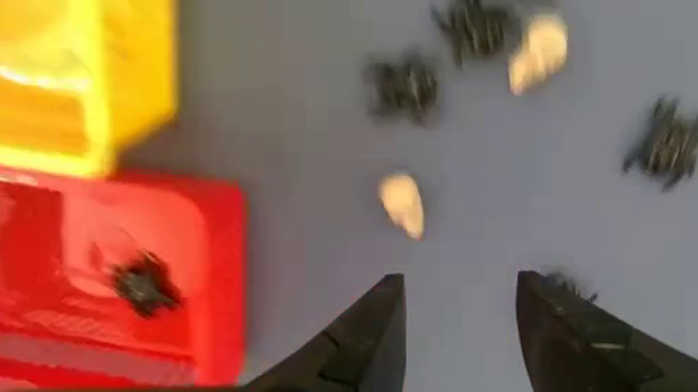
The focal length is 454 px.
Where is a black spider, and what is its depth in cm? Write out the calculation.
Pixel: (142, 283)
Opposite edges: (129, 261), (158, 308)
Size in the image = sqrt((158 - 129)^2 + (308 - 261)^2) = 55 px
Real size: about 2.6 cm
Depth = focal length * real size / size in the image = 454 * 2.6 / 55 = 21.5 cm
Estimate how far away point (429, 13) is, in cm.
16.7
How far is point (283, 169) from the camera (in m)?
0.19
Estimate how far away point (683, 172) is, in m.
0.17
